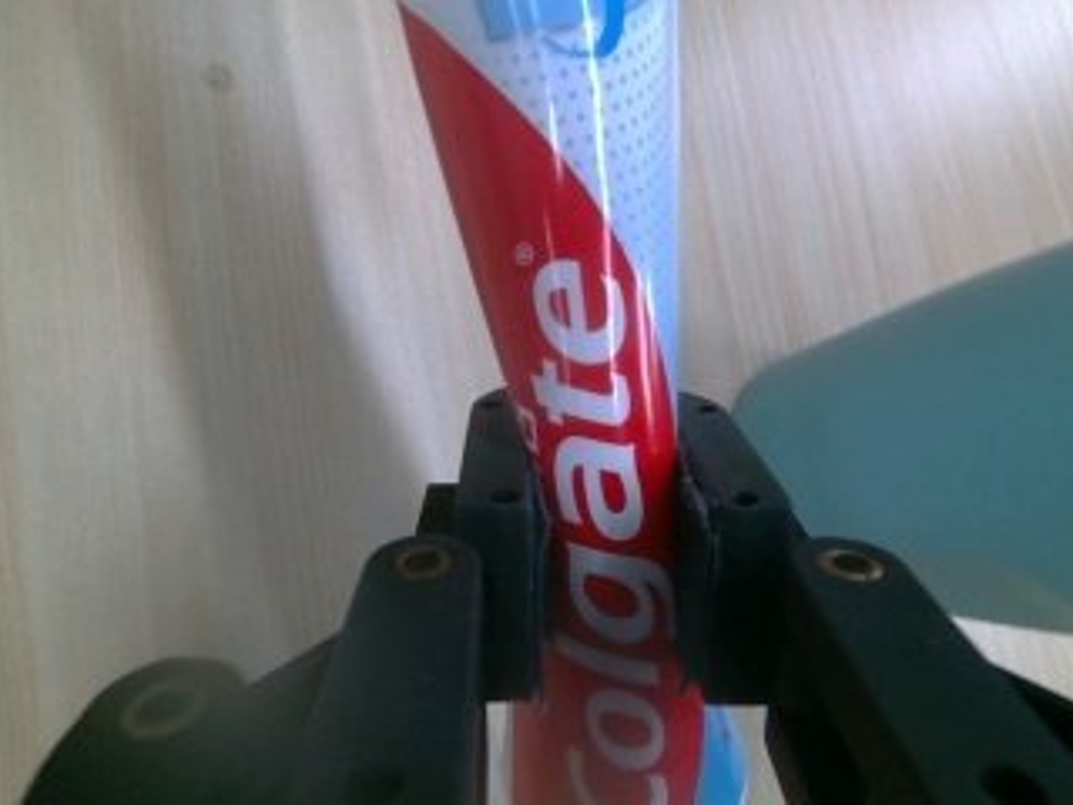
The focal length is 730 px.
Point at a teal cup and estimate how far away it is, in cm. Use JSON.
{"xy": [1000, 434], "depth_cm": 13.8}
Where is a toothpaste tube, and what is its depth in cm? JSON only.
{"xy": [548, 75], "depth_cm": 6.5}
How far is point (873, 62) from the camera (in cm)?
29.1
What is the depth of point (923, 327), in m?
0.165
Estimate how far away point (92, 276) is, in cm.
14.2
